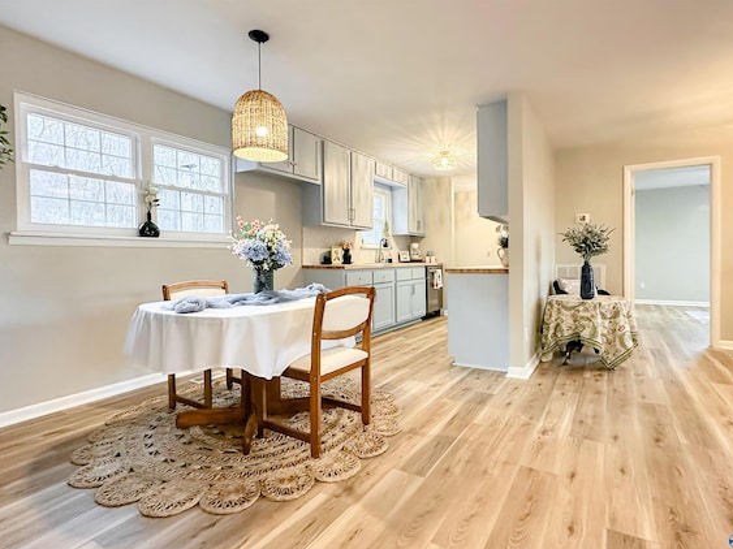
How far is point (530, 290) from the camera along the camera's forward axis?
145 inches

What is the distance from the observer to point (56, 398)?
2767mm

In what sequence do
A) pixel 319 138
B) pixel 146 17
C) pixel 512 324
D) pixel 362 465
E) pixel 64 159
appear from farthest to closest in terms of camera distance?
pixel 319 138, pixel 512 324, pixel 64 159, pixel 146 17, pixel 362 465

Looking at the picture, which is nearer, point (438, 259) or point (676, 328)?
point (676, 328)

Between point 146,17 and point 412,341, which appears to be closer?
point 146,17

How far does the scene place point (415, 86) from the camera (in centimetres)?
339

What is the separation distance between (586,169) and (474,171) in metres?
1.81

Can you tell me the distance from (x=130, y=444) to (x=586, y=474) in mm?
2400

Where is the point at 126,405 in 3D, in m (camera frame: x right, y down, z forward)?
(-1.74, 0.95, 2.86)

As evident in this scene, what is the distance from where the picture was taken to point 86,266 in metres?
2.93

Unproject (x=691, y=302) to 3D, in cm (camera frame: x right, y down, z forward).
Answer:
(679, 58, 828)

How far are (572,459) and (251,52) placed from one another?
3238 mm

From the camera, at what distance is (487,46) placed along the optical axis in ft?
9.01

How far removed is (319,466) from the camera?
196 centimetres

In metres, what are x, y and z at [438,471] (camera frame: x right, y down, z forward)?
(0.35, 0.97, 1.94)

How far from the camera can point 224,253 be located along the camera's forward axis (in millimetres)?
3962

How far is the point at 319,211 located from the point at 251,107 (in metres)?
2.48

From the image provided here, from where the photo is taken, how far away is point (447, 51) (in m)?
2.81

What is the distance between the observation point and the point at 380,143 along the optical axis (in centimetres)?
514

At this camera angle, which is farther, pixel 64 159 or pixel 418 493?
pixel 64 159

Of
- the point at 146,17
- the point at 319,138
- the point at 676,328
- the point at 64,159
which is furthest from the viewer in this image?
the point at 676,328

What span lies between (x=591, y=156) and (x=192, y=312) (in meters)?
5.10

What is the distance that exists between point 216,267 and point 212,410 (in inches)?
71.4
